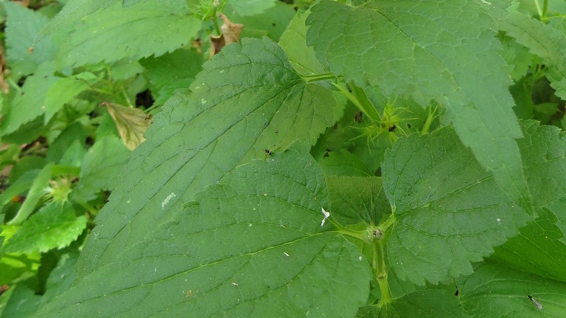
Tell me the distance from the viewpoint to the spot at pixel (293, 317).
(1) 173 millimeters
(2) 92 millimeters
(1) 173 millimeters
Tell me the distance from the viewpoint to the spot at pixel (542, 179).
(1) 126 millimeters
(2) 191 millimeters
(2) 191 millimeters
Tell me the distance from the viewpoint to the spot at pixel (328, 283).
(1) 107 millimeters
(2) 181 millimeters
(2) 181 millimeters
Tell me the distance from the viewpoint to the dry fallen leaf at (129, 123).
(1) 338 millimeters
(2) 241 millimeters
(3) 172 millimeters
(1) 338 millimeters
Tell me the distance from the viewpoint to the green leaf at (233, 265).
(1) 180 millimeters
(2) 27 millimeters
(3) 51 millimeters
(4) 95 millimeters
(1) 180 millimeters
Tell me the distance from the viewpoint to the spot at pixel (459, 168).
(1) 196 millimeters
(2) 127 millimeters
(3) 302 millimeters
(1) 196 millimeters
